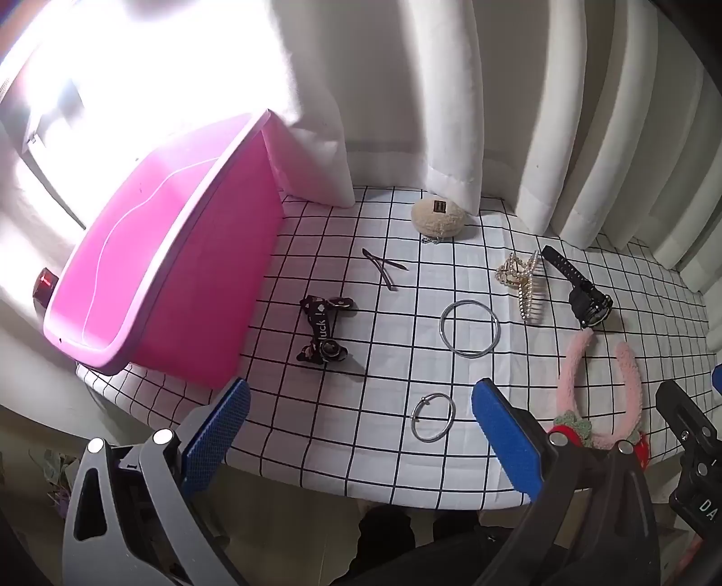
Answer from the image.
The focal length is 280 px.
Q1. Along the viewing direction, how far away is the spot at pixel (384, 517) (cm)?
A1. ~65.2 cm

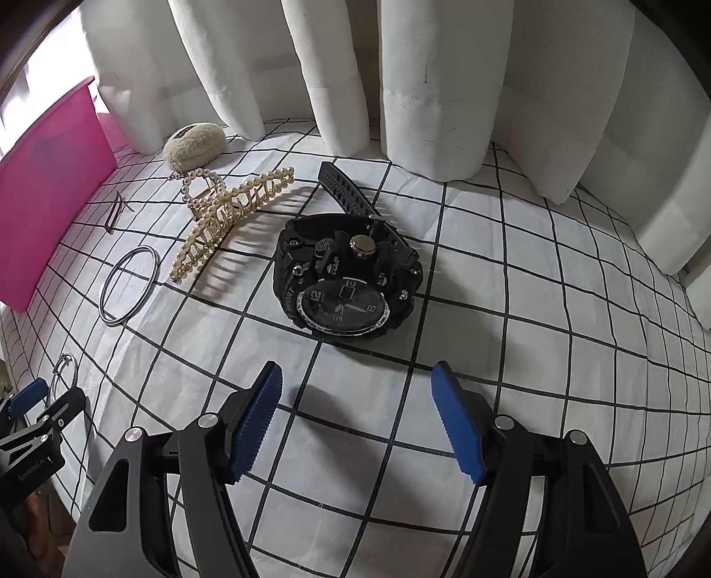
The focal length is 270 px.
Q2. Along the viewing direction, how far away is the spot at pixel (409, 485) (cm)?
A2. ~10.0 cm

